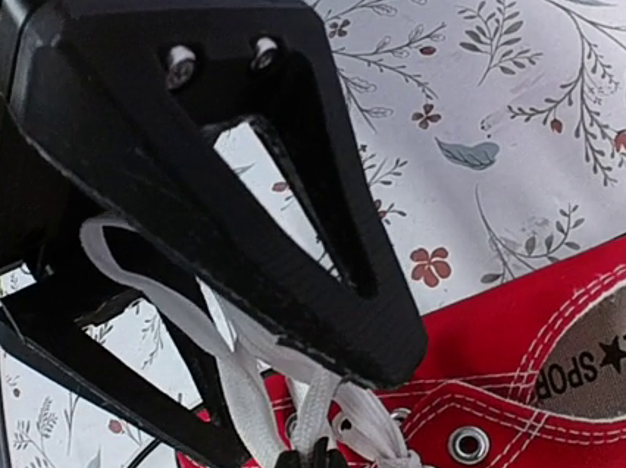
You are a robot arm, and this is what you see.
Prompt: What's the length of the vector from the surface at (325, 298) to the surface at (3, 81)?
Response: 6.4 cm

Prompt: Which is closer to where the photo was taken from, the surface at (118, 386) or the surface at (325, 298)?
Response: The surface at (325, 298).

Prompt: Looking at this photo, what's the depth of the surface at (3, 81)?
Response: Somewhere near 6.8 cm.

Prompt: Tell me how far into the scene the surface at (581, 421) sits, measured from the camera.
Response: Around 9.4 cm.

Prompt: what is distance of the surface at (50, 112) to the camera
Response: The surface at (50, 112) sits about 6.4 cm away.

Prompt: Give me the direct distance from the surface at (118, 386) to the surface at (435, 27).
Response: It's about 21.0 cm.

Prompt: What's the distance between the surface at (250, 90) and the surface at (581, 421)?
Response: ~9.9 cm

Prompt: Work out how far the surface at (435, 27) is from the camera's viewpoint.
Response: It's 22.7 cm away.

